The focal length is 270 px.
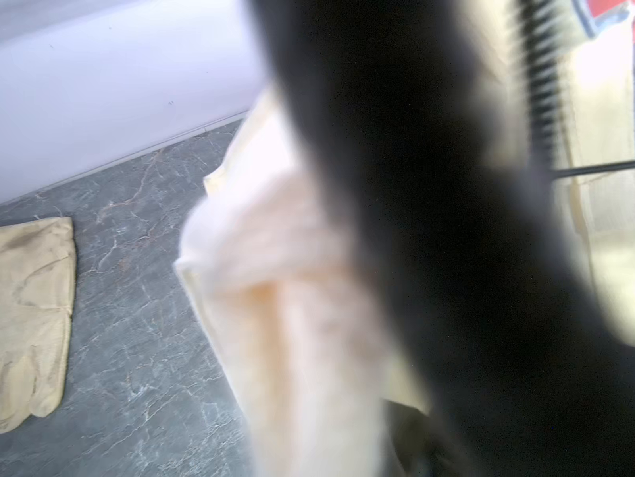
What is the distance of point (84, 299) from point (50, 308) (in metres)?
0.036

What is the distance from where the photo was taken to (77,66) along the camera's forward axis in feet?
1.141

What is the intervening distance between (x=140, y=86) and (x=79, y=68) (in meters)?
0.060

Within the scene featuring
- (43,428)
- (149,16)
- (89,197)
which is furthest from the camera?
(89,197)

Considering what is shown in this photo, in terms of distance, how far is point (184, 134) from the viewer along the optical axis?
0.456m

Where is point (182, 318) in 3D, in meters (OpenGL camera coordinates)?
(-0.178, -0.100, -0.378)

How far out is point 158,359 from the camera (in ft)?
1.206

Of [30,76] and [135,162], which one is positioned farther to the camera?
[135,162]

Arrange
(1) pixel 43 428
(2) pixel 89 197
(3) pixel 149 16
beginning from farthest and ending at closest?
(2) pixel 89 197
(1) pixel 43 428
(3) pixel 149 16

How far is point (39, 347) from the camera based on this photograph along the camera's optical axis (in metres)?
0.380

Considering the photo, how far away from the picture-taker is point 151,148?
1.492 feet

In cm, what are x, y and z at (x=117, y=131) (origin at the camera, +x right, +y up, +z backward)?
(-30.2, 15.3, -43.6)

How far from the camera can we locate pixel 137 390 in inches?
14.19

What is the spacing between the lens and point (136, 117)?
16.83 inches

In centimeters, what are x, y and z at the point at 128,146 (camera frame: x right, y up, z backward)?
(-29.9, 13.9, -45.7)

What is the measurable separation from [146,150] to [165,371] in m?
0.315

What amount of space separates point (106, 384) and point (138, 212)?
21.9 centimetres

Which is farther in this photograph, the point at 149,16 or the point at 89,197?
the point at 89,197

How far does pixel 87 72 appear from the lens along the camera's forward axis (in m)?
0.356

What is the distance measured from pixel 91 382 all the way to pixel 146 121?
13.69 inches

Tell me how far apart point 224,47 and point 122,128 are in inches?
7.87

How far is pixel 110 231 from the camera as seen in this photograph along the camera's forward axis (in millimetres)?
424

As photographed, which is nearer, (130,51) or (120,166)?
(130,51)
